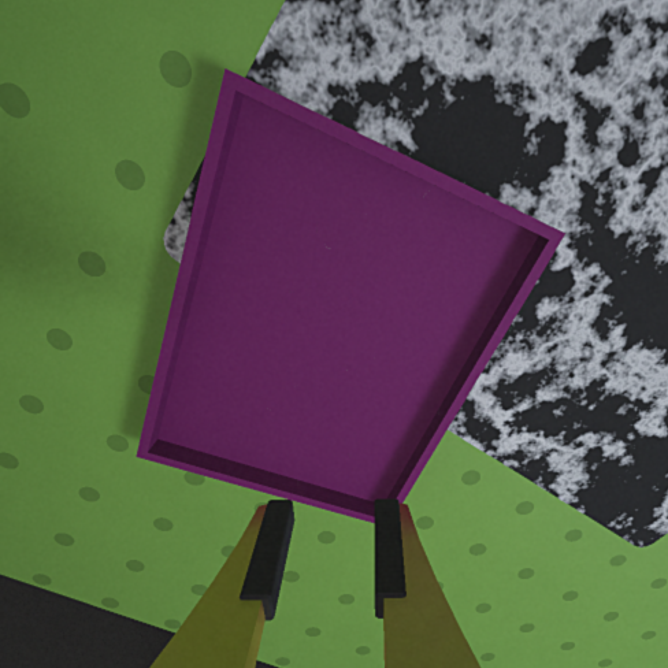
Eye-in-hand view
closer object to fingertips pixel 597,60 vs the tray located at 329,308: The tray located at 329,308
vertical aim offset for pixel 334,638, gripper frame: 9.3 inches down
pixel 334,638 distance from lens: 11.8 inches
